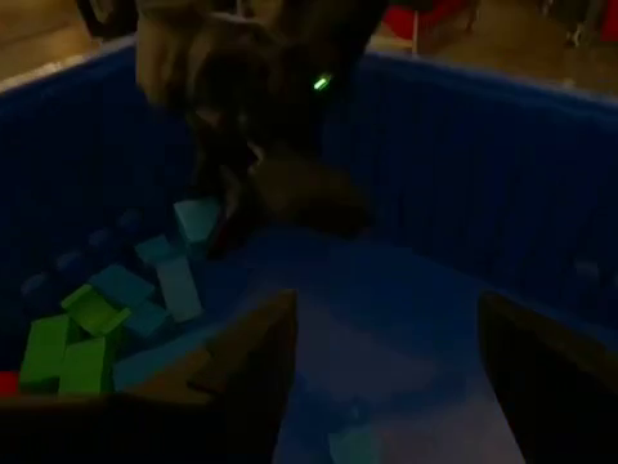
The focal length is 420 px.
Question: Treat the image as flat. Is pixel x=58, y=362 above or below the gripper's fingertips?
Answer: below

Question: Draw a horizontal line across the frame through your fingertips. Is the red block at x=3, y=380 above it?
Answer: no

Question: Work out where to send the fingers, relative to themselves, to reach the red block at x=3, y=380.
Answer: left by 28cm, down by 16cm, forward by 16cm

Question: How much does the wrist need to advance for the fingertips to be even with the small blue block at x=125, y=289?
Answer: 24cm

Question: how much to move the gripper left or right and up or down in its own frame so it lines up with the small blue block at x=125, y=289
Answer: left by 22cm, down by 12cm

